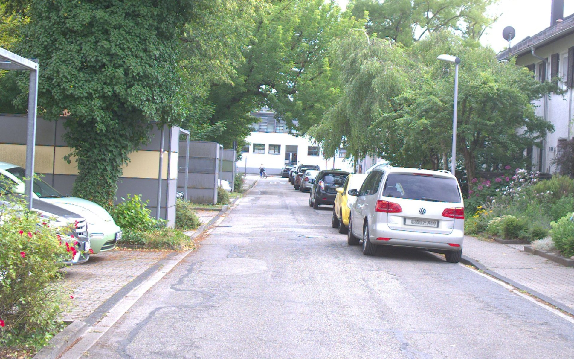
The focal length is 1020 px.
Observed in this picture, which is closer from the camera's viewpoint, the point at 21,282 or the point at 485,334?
the point at 21,282

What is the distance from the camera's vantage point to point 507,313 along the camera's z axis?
11.7 metres

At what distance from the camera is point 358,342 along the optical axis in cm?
907

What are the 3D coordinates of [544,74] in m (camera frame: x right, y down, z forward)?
(9.05, -3.51, 35.70)

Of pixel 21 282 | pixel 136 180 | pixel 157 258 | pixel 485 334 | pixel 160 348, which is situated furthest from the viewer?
pixel 136 180

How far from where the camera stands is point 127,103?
18366 millimetres

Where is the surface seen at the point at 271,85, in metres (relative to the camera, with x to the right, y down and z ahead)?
(-0.78, -5.38, 61.26)

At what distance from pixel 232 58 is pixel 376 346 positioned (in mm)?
26400

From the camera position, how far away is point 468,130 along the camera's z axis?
28.4 metres

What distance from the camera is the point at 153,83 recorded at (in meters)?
17.9

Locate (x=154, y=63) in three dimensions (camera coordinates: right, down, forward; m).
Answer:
(-2.28, -1.95, 17.89)

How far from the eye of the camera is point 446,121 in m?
30.7

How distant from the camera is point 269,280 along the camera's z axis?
13.8 meters

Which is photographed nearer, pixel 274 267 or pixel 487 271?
pixel 274 267

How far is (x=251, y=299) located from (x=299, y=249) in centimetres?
745

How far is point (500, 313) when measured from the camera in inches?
460

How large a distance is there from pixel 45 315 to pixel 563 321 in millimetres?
6116

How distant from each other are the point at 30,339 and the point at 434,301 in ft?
18.0

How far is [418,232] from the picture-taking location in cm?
1758

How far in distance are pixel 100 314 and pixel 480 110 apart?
2125cm

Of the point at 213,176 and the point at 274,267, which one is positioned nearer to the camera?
the point at 274,267

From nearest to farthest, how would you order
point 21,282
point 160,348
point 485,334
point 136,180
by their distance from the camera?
point 21,282
point 160,348
point 485,334
point 136,180

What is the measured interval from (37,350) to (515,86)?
23210 millimetres
